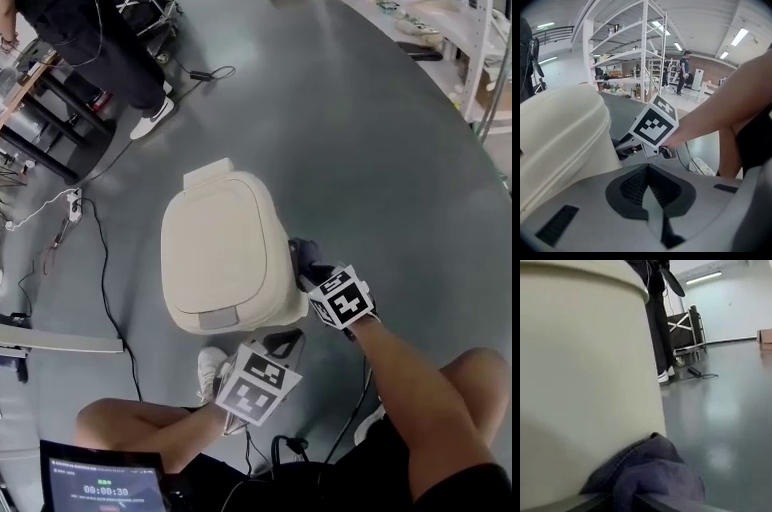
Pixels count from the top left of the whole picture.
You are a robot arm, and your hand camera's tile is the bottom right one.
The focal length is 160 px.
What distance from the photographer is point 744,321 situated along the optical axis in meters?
4.639

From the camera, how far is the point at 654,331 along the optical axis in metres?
1.228

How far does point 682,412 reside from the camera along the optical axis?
0.713 m

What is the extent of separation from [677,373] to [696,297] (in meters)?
4.697

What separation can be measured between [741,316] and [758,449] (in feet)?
18.459

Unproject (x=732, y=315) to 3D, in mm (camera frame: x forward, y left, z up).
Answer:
(4771, -2802, 2335)

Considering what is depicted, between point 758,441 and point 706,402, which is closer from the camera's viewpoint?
point 758,441

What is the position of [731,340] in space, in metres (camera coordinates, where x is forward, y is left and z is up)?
(5.028, -2.841, 1.581)

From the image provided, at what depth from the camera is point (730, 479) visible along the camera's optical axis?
30.1 centimetres

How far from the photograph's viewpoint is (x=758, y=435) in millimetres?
433

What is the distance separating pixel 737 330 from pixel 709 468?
5691mm

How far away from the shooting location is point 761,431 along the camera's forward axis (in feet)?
1.469

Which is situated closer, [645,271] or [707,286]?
[645,271]

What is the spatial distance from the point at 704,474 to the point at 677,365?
173.0 centimetres

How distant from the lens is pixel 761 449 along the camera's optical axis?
368mm

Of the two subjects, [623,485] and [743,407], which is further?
[743,407]

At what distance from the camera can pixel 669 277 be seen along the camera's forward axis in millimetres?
1145
